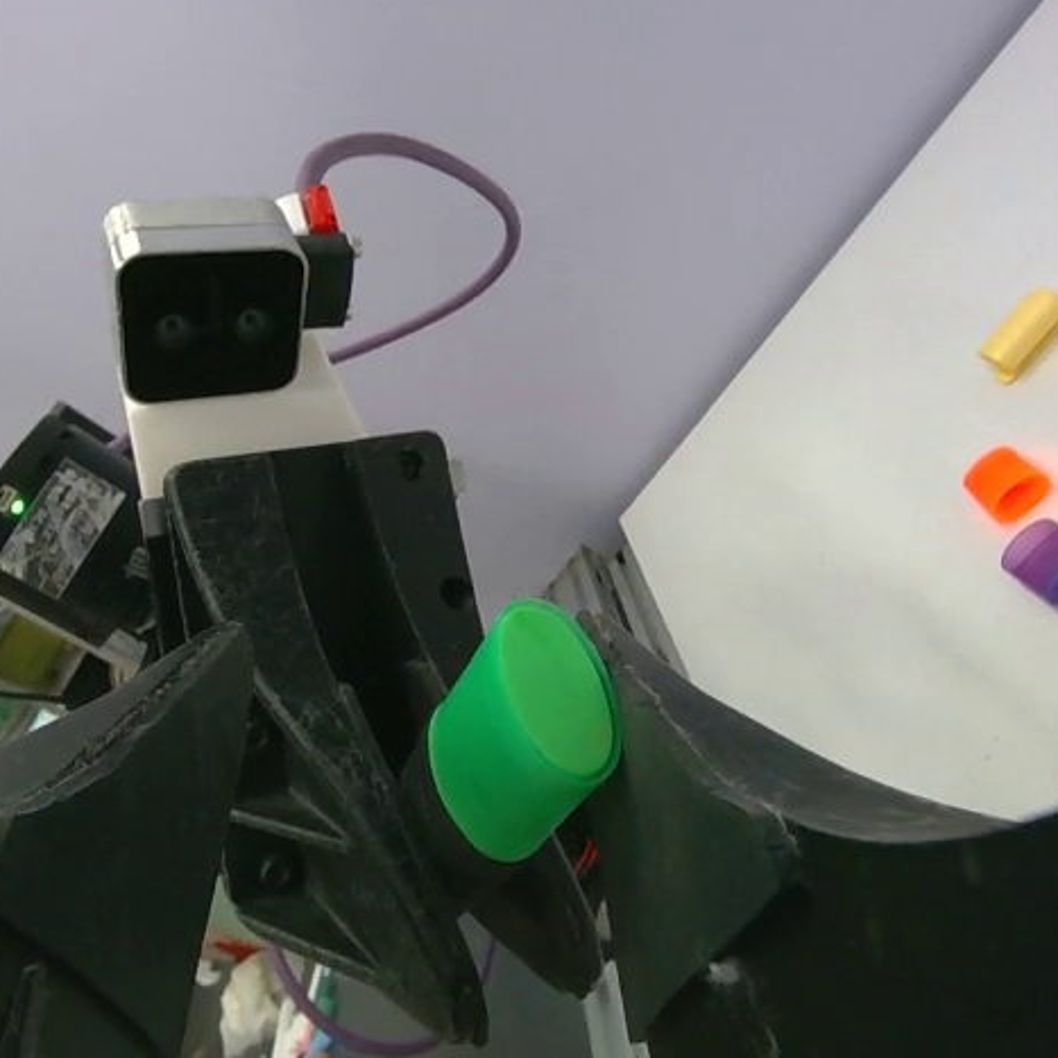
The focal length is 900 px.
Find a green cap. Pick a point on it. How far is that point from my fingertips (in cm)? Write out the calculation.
Where the fingertips would meet: at (409, 636), depth ≈ 14.9 cm
Green cap: at (524, 730), depth ≈ 11.1 cm
Ahead = object depth - fingertip depth = 11.1 - 14.9 = -3.8 cm
Right of the fingertips ≈ 1.5 cm
Down from the fingertips ≈ 0.7 cm
Distance = √(ahead² + right² + down²) = √((-3.8)² + 1.5² + 0.7²) = 4.1 cm
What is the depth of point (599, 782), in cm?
11.5
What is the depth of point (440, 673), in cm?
18.0
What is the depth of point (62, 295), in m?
0.69
